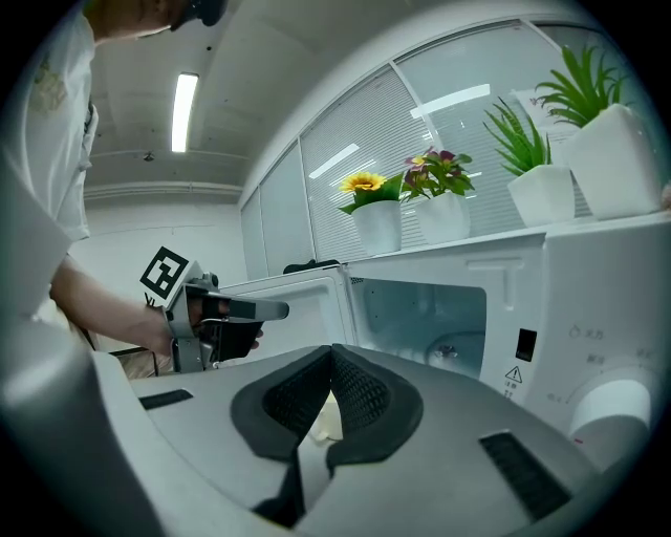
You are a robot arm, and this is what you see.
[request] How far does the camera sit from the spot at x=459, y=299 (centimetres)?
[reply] About 34.3 cm
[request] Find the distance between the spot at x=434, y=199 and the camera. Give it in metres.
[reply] About 0.196 m
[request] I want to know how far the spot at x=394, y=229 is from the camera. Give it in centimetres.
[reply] About 29.0 cm
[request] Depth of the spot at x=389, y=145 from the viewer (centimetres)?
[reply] About 80.7 cm
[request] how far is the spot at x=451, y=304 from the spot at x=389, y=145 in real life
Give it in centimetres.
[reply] About 95.6 cm
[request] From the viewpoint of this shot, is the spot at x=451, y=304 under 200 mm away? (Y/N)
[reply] N
